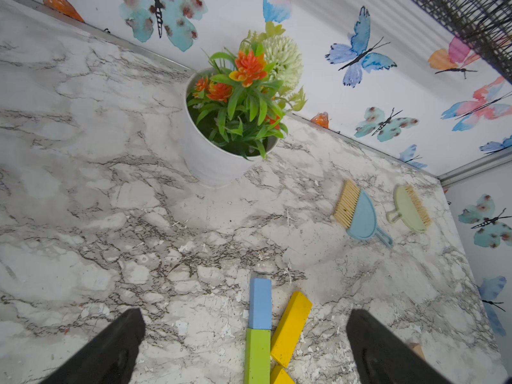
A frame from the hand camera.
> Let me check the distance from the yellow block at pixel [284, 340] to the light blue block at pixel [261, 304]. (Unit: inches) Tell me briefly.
~2.1 inches
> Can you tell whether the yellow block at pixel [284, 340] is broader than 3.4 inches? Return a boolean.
false
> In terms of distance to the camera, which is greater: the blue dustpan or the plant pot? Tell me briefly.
I'd go with the blue dustpan.
